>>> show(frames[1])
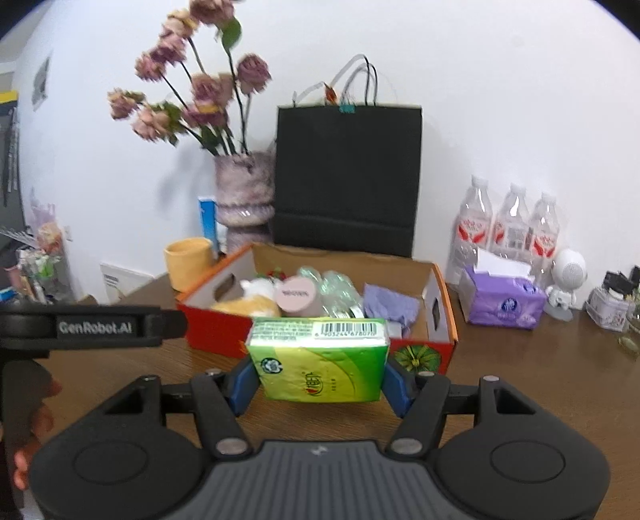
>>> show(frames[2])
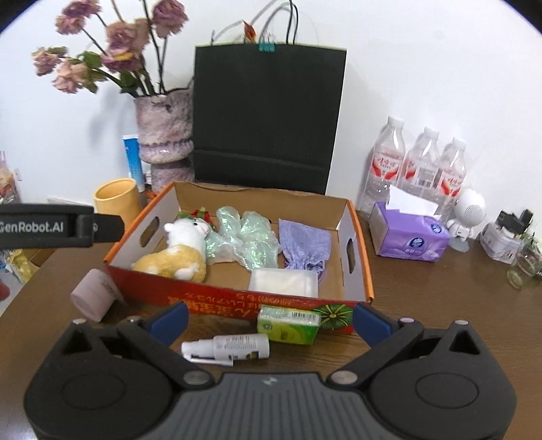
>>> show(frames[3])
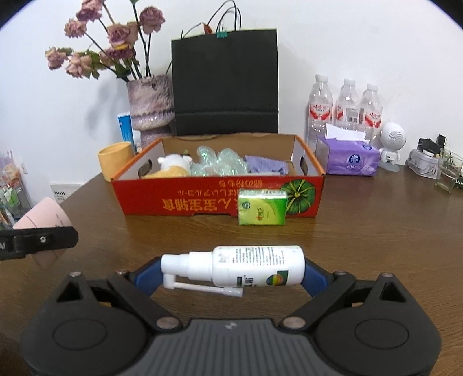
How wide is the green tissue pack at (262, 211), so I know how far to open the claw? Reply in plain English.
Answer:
The width across the green tissue pack at (262, 211) works out to 7 centimeters.
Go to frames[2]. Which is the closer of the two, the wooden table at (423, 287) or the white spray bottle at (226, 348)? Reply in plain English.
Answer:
Of the wooden table at (423, 287) and the white spray bottle at (226, 348), nearest the camera position is the white spray bottle.
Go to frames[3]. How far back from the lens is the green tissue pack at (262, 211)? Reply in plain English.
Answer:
The green tissue pack at (262, 211) sits 29 centimeters from the camera.
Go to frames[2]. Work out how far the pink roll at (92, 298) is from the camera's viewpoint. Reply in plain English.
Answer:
The z-distance from the camera to the pink roll at (92, 298) is 25 centimeters.
